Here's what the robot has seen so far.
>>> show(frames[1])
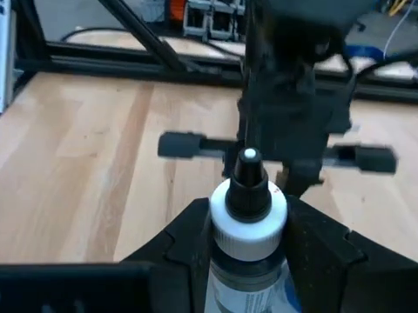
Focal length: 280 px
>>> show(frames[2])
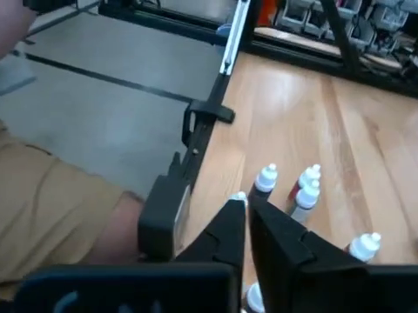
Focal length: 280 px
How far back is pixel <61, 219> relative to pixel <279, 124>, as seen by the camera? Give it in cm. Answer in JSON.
{"estimate_cm": 7.4}

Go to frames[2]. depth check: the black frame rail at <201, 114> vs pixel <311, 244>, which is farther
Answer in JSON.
{"estimate": "black frame rail at <201, 114>"}

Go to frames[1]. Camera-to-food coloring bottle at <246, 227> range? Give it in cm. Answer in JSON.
{"estimate_cm": 9.1}

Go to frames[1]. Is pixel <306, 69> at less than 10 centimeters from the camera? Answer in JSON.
{"estimate": false}

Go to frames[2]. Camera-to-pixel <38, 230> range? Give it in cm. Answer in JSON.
{"estimate_cm": 45.0}

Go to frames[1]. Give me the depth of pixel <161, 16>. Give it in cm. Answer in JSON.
{"estimate_cm": 227.5}

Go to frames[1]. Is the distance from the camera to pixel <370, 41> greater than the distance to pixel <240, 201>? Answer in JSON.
{"estimate": true}

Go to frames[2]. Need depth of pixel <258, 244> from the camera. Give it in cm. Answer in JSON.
{"estimate_cm": 8.9}

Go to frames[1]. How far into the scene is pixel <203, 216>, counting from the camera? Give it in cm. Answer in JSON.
{"estimate_cm": 8.6}

